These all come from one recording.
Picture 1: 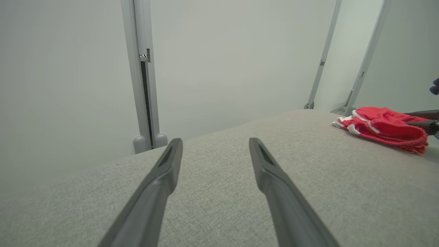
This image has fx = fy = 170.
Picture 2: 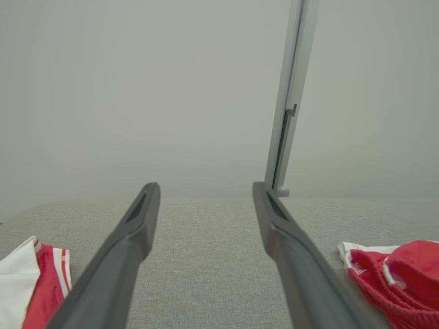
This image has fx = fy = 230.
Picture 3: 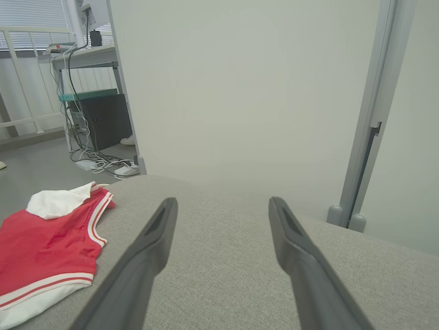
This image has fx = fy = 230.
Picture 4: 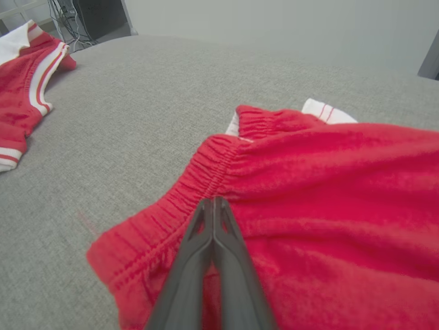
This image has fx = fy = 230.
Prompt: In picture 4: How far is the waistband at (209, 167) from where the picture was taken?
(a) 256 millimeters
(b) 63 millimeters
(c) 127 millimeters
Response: c

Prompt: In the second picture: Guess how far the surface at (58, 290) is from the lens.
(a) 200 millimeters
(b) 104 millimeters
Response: a

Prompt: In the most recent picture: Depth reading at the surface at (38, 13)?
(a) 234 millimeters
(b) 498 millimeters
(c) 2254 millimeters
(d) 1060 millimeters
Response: c

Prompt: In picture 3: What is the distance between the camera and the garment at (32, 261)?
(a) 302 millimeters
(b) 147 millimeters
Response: a

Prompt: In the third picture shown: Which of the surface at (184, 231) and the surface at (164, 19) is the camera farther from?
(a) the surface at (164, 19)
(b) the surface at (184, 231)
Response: a

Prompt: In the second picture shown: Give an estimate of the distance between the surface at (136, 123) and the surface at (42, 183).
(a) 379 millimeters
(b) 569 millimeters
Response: a

